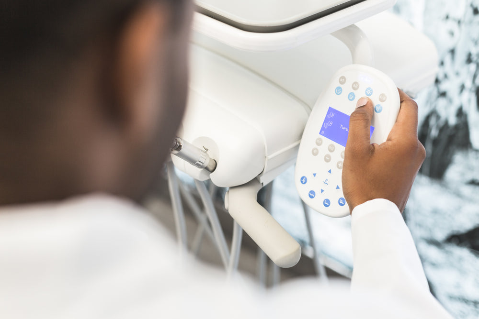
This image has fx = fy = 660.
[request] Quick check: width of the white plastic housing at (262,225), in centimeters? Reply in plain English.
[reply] The white plastic housing at (262,225) is approximately 3.5 centimeters in width.
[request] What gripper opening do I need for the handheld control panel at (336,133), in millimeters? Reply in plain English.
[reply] The width of the handheld control panel at (336,133) is 92 millimeters.
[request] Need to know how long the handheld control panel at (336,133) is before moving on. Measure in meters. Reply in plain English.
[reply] End to end, the handheld control panel at (336,133) spans about 0.185 meters.
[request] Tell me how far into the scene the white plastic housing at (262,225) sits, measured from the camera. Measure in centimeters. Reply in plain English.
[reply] In camera coordinates, the white plastic housing at (262,225) has a depth of 80.0 centimeters.
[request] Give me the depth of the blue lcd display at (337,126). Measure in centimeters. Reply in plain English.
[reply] The camera sees the blue lcd display at (337,126) at a depth of 81.4 centimeters.
